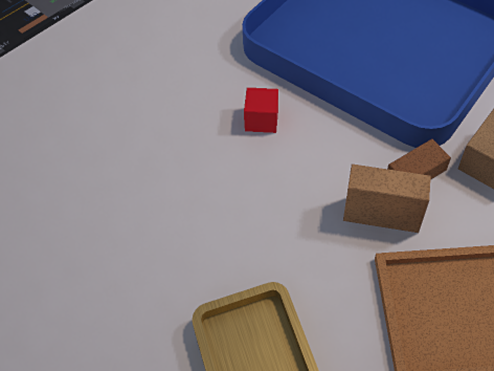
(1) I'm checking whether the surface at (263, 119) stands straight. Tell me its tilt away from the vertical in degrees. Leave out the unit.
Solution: 0
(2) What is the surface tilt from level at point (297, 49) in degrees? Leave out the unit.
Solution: 0
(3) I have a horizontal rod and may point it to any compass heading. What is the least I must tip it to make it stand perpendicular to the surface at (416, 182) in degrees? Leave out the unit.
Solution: 90
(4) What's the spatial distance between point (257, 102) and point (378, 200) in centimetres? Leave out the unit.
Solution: 16.9
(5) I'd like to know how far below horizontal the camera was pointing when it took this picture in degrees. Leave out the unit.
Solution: 56
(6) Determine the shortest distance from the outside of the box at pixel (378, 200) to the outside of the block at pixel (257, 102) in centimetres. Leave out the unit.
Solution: 10.6
